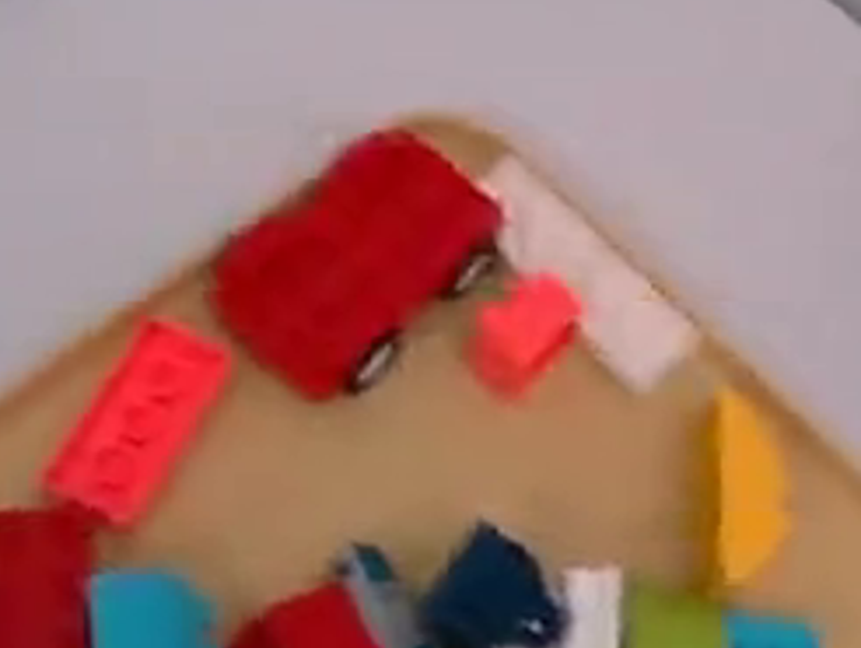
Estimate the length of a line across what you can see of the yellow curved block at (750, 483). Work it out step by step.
Physical size ≈ 5.6 cm
Endpoints: (750, 404), (750, 576)
Apparent size = 576 - 404 = 172 px
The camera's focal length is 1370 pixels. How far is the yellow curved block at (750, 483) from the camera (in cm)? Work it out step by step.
Distance from the camera = focal length * physical size / apparent size = 1370 * 5.6 / 172 = 44.6 cm
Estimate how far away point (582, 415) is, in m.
0.47
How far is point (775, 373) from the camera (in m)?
0.49
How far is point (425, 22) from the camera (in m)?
0.55
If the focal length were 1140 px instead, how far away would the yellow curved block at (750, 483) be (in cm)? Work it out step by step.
Distance from the camera = focal length * physical size / apparent size = 1140 * 5.6 / 172 = 37.1 cm
